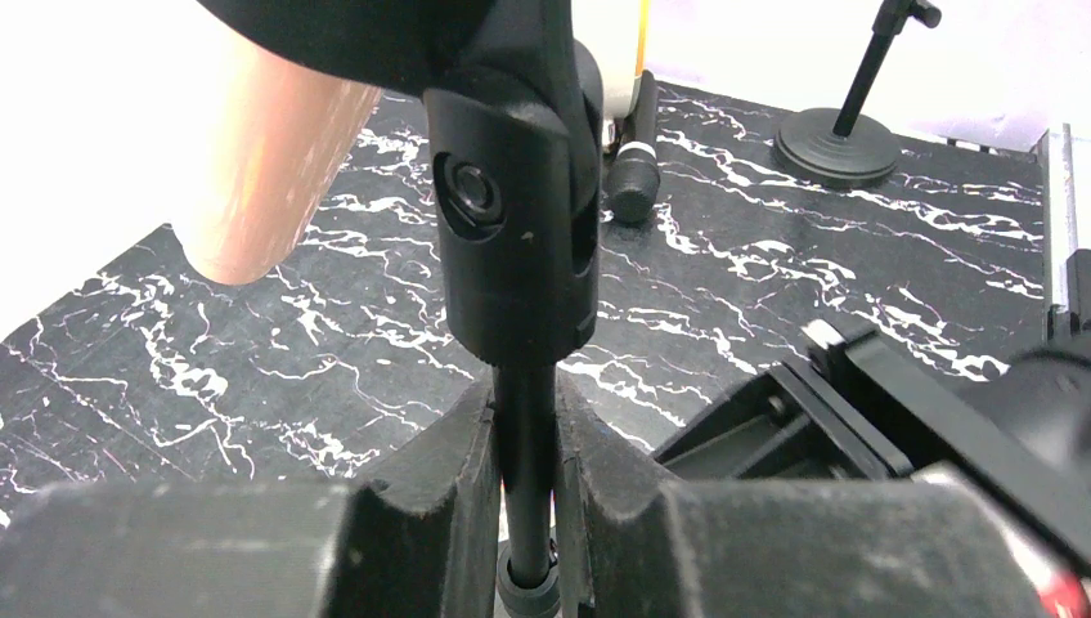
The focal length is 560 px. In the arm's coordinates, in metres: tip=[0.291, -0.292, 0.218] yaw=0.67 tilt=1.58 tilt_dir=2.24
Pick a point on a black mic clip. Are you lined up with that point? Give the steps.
Black mic clip: pixel (515, 219)
Going straight down, the gripper lands at: (544, 588)
Gap right in the picture ≈ 0.003 m
Gap up in the picture ≈ -0.024 m, after correcting for the viewing angle (in raw pixels, the point is above the landing spot)
Picture right, in the arm's axes = (cos(yaw), sin(yaw)) = (cos(0.67), sin(0.67)) = (0.784, 0.621)
Picture up, in the arm's axes = (-sin(yaw), cos(yaw)) = (-0.621, 0.784)
Move = gap right × picture right + gap up × picture up = 0.003 × (0.784, 0.621) + (-0.024) × (-0.621, 0.784) = (0.017, -0.017) m
Goal = tip + move = (0.291, -0.292) + (0.017, -0.017) = (0.308, -0.309) m
Distance to move = √(0.017² + (-0.017)²) = 0.024 m
Lined up (within 0.02 m)? 0.024 ≥ 0.02, so no
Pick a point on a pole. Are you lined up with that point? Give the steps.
Pole: pixel (528, 470)
Going straight down, the gripper lands at: (544, 588)
Gap right in the picture ≈ 0.002 m
Gap up in the picture ≈ -0.036 m, after correcting for the viewing angle (in raw pixels, the point is above the landing spot)
Picture right, in the arm's axes = (cos(yaw), sin(yaw)) = (cos(0.67), sin(0.67)) = (0.784, 0.621)
Picture up, in the arm's axes = (-sin(yaw), cos(yaw)) = (-0.621, 0.784)
Move = gap right × picture right + gap up × picture up = 0.002 × (0.784, 0.621) + (-0.036) × (-0.621, 0.784) = (0.024, -0.027) m
Goal = tip + move = (0.291, -0.292) + (0.024, -0.027) = (0.315, -0.319) m
Distance to move = √(0.024² + (-0.027)²) = 0.036 m
Lined up (within 0.02 m)? 0.036 ≥ 0.02, so no
